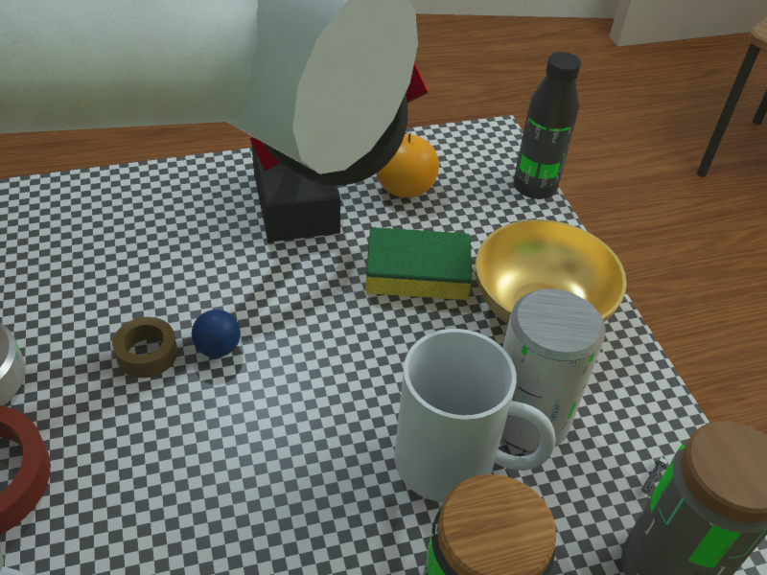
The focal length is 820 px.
- How far is the bowl seen at (547, 265) from me, looking through this camera? Answer in a sentence.
- From where the picture was taken, the bowl seen at (547, 265) is about 763 millimetres away.
- How far is the spot at pixel (84, 12) from me, looking through this camera? Answer in a sentence.
- From where the picture was taken, the spot at pixel (84, 12) is about 256 millimetres away.
- How far is the bottle seen at (548, 128) from me, looking through this camera? Answer in a sentence.
- From where the picture was taken, the bottle seen at (548, 128) is about 781 millimetres away.
- How far is the ball seen at (216, 333) from me, looking through this camera? Answer in a sentence.
- From where the picture was taken, the ball seen at (216, 333) is about 656 millimetres away.
- How far is the spot at pixel (553, 121) from me, looking through this camera? Answer in a sentence.
- From where the picture was taken, the spot at pixel (553, 121) is about 774 millimetres away.
- How far is the spot at pixel (751, 178) from me, looking through this camera? Answer in a sentence.
- From where the picture was taken, the spot at pixel (751, 178) is about 2429 millimetres away.
- From where this photo was taken, how far away is the spot at pixel (0, 343)? Answer in a sentence.
- The z-distance from the camera to the spot at pixel (0, 343) is 639 millimetres.
